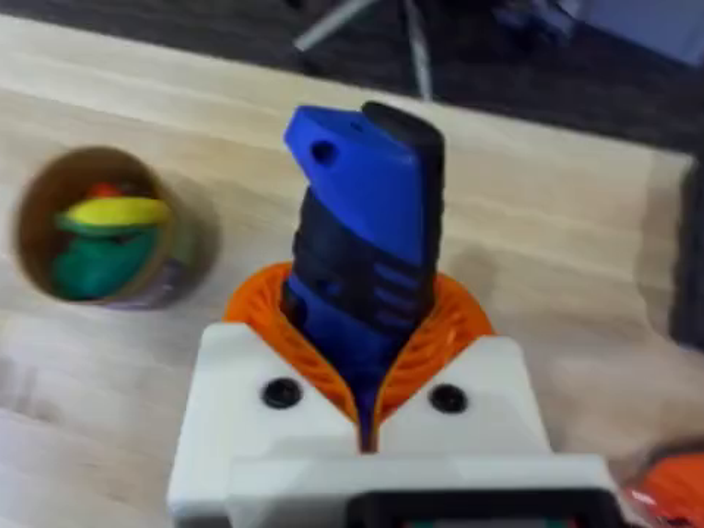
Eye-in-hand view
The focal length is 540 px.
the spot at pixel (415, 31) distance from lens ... 1.35 meters
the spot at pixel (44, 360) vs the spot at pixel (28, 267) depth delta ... 0.08 meters
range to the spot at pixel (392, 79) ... 1.54 meters
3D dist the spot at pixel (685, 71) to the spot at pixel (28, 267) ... 1.68 meters
